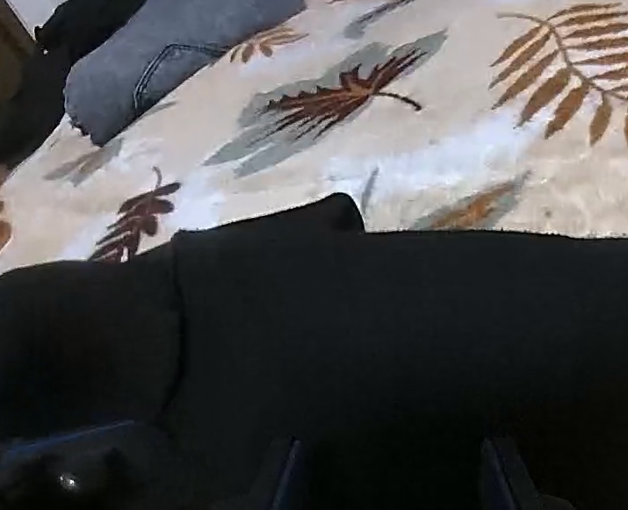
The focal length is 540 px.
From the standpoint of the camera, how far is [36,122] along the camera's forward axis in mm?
669

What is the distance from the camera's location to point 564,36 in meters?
0.268

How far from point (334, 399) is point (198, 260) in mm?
83

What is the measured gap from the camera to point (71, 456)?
0.137m

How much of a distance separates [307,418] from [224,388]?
1.34 inches

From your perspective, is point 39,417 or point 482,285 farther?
point 39,417

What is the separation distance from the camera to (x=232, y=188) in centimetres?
30.3

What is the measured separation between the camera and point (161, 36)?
513 millimetres

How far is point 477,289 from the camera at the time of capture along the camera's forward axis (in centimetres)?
13.6

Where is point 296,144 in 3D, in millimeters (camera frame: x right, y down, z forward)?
(-11, -64, 308)

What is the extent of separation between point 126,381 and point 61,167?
410mm

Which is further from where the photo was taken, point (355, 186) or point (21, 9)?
point (21, 9)

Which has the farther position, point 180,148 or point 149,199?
point 180,148

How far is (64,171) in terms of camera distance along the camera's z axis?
51.2 centimetres

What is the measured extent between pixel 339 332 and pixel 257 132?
8.93 inches

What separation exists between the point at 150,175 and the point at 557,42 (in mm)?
281

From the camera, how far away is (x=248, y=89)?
16.56 inches

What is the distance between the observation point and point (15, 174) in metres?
0.633

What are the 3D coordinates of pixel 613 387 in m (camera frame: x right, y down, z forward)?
(0.066, 0.028, 0.104)

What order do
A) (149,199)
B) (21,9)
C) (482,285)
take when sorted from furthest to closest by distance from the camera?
(21,9) → (149,199) → (482,285)

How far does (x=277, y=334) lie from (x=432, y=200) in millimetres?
94

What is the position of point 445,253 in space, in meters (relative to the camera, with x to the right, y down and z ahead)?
(0.037, -0.001, 0.149)

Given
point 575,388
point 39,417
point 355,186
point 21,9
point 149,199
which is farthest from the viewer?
point 21,9
